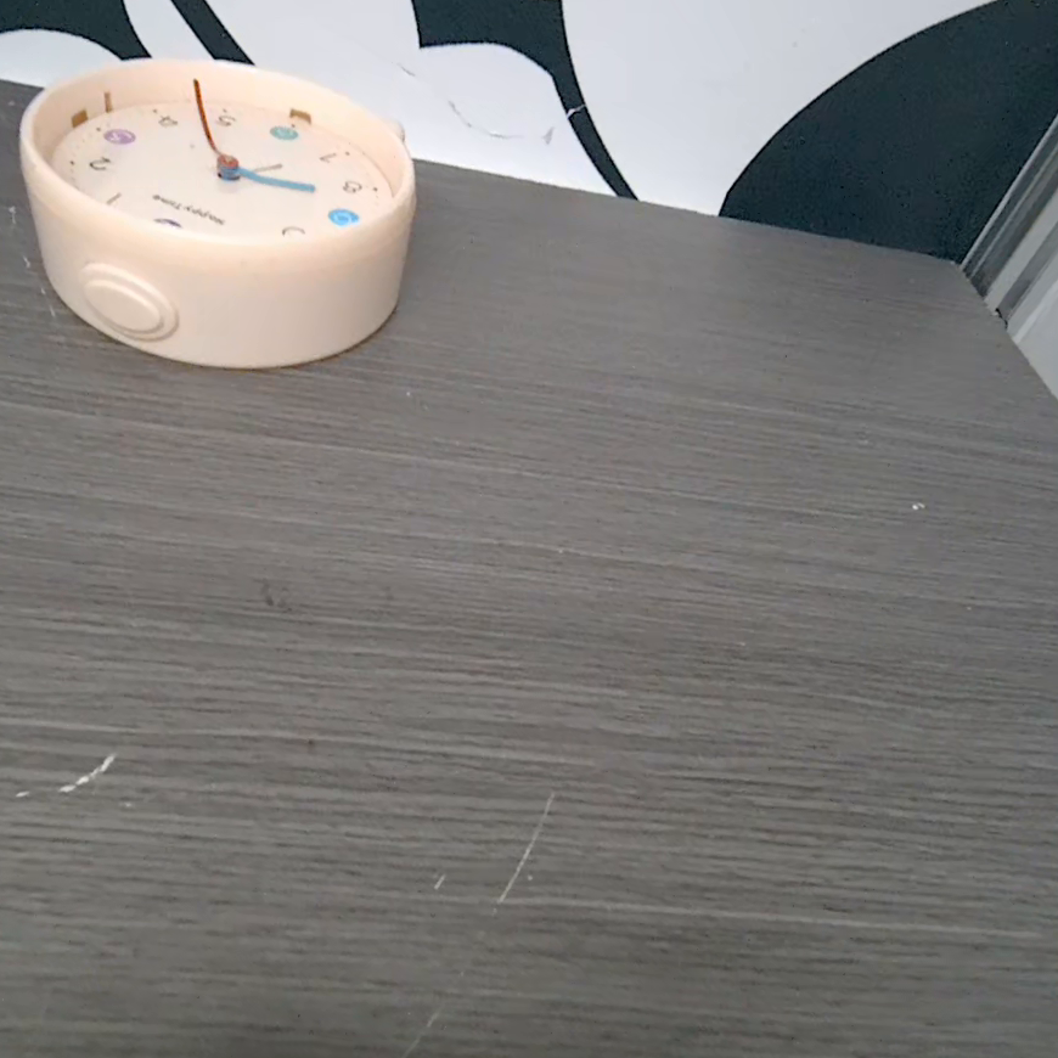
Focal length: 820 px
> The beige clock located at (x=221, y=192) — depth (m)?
about 0.250m
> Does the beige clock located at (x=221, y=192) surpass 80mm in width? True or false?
true
